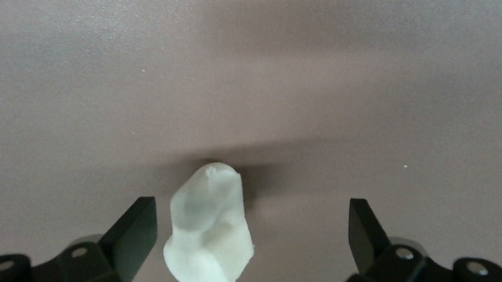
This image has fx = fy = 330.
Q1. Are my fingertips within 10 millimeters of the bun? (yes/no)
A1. no

